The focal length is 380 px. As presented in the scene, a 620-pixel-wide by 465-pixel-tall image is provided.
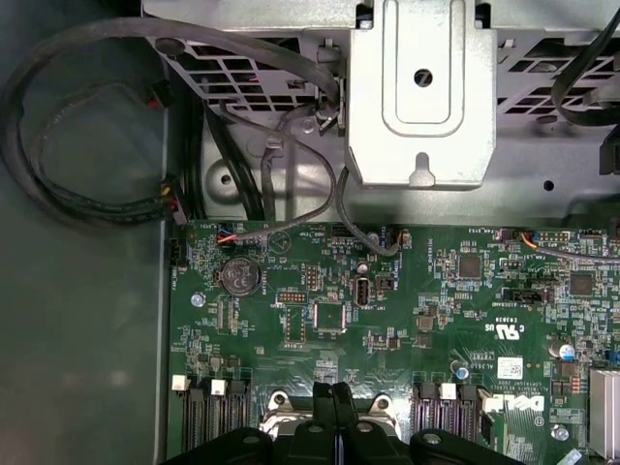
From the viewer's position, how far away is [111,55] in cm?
14.9

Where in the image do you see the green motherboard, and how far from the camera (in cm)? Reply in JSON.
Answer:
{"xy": [387, 321], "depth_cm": 20.6}

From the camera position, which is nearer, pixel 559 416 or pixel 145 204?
pixel 145 204

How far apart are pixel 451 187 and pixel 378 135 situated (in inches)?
1.20

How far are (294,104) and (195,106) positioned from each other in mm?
63

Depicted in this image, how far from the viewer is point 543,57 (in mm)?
145

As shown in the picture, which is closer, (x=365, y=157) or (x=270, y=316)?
(x=365, y=157)

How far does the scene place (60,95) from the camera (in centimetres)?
12.1

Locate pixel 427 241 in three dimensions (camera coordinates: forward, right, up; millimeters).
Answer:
(206, 63, -2)

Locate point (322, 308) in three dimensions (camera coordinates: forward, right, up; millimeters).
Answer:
(208, 6, -39)

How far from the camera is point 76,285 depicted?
5.43 inches

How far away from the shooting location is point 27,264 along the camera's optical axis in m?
0.12

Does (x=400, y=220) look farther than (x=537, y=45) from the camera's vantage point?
Yes

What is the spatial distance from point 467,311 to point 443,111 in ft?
0.39

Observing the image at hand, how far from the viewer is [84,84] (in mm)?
133

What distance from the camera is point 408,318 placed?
205 mm

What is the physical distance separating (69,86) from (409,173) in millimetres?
116

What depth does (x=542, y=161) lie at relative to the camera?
21.6 cm
